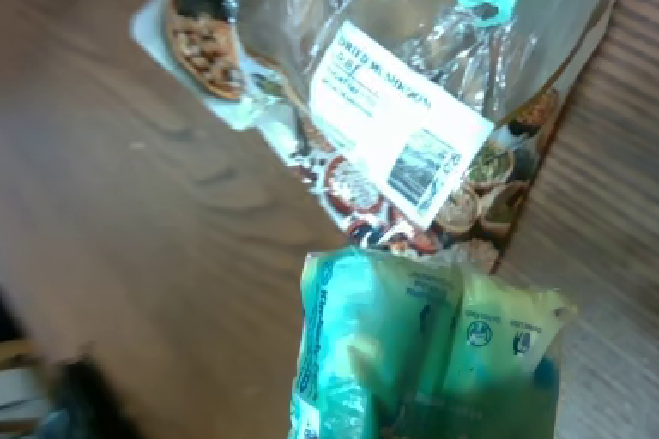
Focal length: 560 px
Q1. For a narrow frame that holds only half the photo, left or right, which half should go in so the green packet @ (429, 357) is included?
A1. Right

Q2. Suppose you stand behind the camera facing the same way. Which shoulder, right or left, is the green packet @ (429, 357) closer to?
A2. Right

